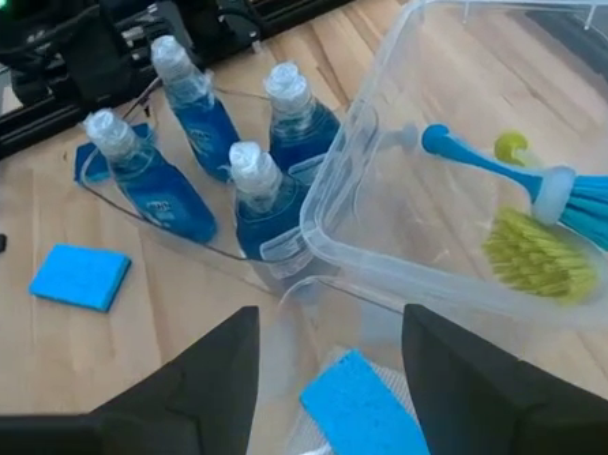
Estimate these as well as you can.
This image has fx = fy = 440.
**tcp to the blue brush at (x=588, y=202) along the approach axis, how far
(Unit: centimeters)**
About 12 centimeters.

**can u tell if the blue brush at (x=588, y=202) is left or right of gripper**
Right.

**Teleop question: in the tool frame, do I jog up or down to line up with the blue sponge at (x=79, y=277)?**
Down.

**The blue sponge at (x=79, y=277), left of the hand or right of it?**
Left.

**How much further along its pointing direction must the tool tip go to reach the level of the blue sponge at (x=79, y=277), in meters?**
About 0.34 meters.

